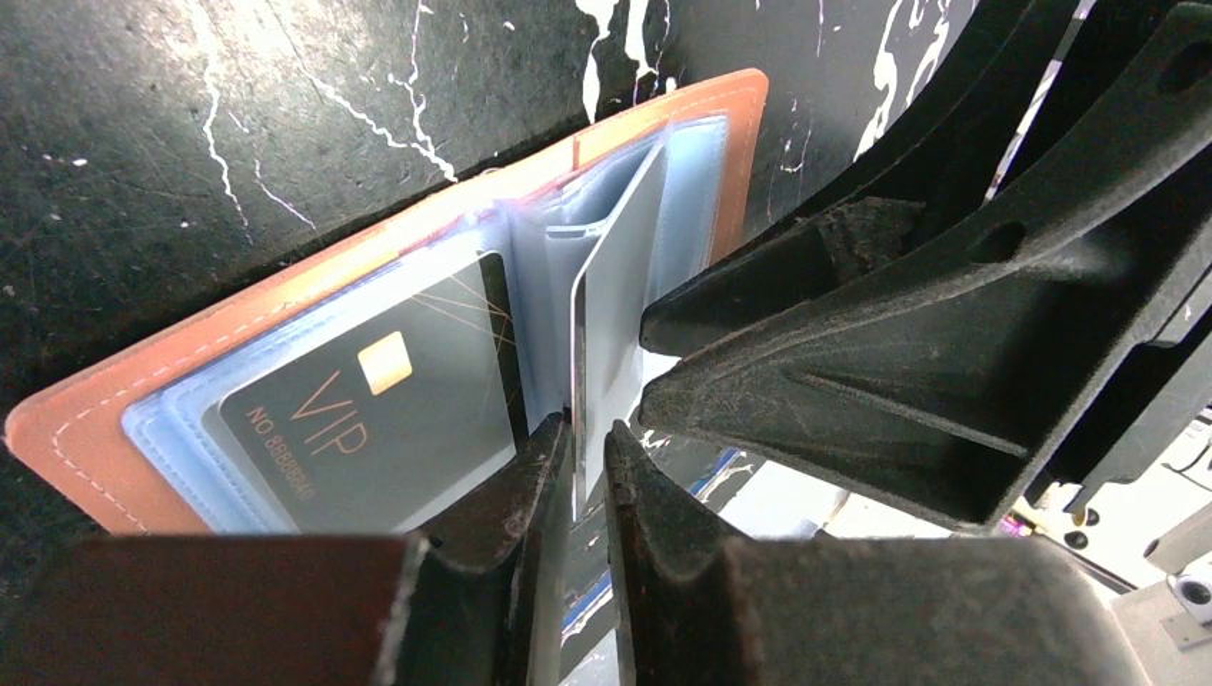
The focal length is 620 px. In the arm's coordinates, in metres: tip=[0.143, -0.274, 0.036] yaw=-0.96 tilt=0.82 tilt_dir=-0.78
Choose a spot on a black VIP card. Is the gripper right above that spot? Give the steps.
Black VIP card: at (385, 413)
Where the gripper would land: (557, 401)
Offset right in the picture ≈ -0.038 m
Offset up in the picture ≈ 0.021 m
Picture right, in the arm's axes = (cos(yaw), sin(yaw)) = (cos(-0.96), sin(-0.96)) = (0.574, -0.819)
Picture up, in the arm's axes = (-sin(yaw), cos(yaw)) = (0.819, 0.574)
Move = offset right * picture right + offset up * picture up = -0.038 * (0.574, -0.819) + 0.021 * (0.819, 0.574) = (-0.005, 0.043) m
Target = tip + move = (0.143, -0.274) + (-0.005, 0.043) = (0.138, -0.231) m
Distance to move = sqrt((-0.005)^2 + 0.043^2) = 0.043 m
Lined up (within 0.02 m)? 0.043 >= 0.02, so no
